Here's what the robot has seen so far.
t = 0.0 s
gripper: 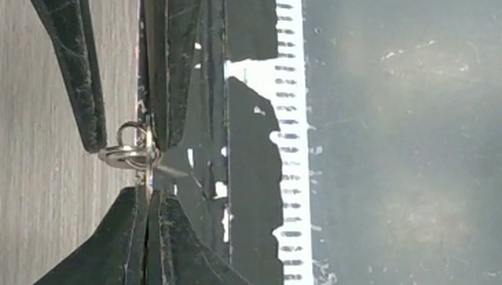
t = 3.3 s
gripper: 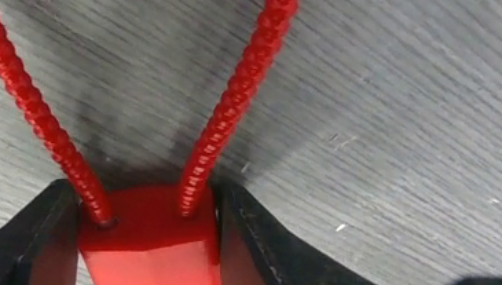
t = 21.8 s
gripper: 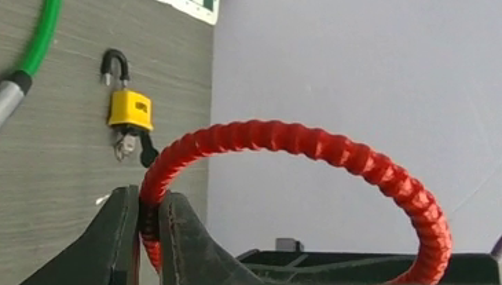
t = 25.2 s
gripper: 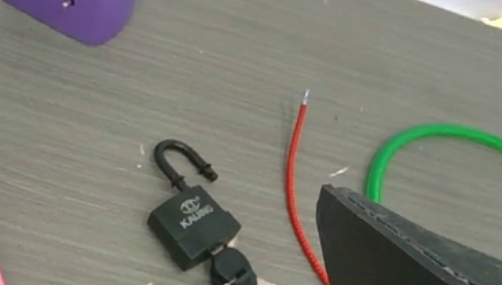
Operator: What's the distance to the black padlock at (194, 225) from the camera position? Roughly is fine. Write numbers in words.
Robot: forty-three centimetres
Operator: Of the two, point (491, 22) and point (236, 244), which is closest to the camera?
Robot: point (236, 244)
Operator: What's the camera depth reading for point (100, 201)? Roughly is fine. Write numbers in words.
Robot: forty-five centimetres
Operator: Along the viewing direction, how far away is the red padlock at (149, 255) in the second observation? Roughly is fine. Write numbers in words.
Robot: fourteen centimetres
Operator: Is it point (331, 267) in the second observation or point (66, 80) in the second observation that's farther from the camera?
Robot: point (66, 80) in the second observation
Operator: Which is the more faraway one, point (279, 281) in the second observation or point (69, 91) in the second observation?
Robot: point (69, 91) in the second observation
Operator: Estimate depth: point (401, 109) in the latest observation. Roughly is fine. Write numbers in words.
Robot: sixty-six centimetres
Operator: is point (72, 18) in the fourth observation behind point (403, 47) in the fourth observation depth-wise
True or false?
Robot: false
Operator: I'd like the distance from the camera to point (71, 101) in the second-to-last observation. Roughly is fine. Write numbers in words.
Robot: fifty-two centimetres
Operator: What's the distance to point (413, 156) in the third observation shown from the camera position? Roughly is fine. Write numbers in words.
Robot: eighty-one centimetres
